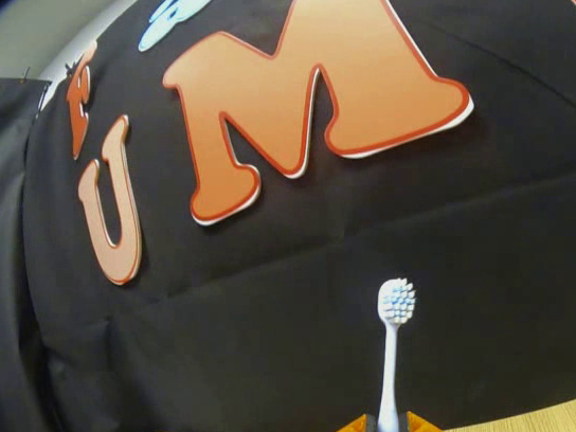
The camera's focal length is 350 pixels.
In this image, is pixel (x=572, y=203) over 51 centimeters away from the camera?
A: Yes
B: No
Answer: B
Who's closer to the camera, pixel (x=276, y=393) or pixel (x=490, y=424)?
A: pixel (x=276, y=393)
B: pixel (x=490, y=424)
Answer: B
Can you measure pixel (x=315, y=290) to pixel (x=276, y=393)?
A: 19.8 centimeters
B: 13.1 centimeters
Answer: A
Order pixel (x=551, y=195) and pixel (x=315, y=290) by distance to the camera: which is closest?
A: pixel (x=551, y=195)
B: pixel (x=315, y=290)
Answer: A
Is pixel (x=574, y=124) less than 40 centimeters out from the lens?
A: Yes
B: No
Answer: A
